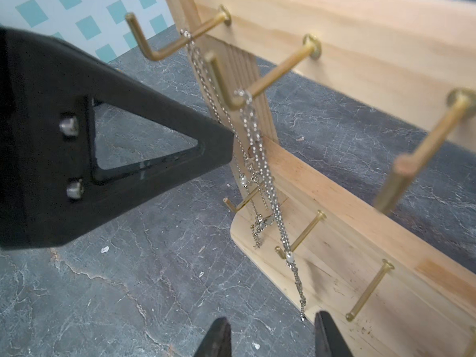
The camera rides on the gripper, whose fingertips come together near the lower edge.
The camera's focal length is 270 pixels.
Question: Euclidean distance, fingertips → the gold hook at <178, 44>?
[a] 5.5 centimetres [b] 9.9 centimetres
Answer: b

